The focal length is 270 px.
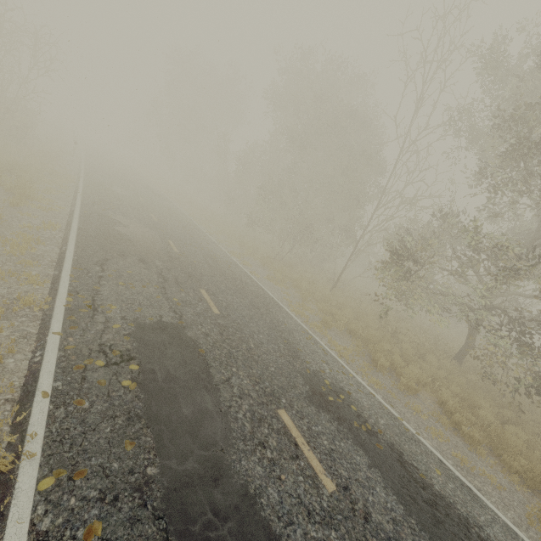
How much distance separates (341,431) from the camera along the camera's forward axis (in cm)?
538

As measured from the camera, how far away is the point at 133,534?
9.07ft

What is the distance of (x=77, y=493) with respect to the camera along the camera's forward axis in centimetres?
292

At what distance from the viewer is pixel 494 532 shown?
4655mm

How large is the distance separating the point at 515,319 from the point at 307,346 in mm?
8318

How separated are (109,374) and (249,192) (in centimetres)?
2426

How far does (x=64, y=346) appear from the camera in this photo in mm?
4700

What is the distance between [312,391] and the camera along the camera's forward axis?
20.4 feet

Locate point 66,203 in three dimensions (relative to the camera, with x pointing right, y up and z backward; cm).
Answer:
(-941, 310, -1257)

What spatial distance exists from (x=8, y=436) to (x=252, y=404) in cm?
335

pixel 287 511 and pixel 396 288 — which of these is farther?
pixel 396 288

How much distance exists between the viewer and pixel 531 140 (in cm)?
806

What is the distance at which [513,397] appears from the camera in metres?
10.2

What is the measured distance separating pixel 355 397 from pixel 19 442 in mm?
6342

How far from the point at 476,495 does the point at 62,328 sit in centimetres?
867

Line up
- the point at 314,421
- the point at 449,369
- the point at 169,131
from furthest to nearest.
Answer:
the point at 169,131
the point at 449,369
the point at 314,421

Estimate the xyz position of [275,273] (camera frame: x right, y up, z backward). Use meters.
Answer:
(0.28, -0.14, -14.82)

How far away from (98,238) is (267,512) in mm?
9763

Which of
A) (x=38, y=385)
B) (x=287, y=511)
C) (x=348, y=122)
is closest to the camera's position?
(x=287, y=511)

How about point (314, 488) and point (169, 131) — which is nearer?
point (314, 488)

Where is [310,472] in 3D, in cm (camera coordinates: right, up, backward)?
(62, -312, -419)

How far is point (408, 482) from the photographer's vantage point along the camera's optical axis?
15.9ft

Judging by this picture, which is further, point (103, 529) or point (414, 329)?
point (414, 329)
